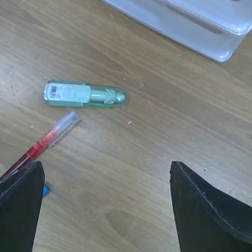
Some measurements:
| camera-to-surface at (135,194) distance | 33.4 centimeters |
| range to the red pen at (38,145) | 33.7 centimeters |
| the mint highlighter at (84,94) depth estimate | 33.9 centimeters |
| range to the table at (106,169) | 33.9 centimeters |
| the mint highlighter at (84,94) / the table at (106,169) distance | 8.2 centimeters |
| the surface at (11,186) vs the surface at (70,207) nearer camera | the surface at (11,186) |
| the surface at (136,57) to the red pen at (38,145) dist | 14.1 centimeters |
